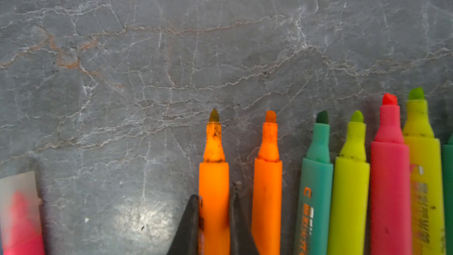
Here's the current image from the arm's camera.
Work out how far the gripper fingertips are from the pink pen at (23, 238). In mm, please. A rough figure will do. Number only.
103
Relative move from jaws to the uncapped orange pen at (214, 177)? In mm, please. A rough figure will do. Number only. Positive means right and up and forward.
2, 21, -1
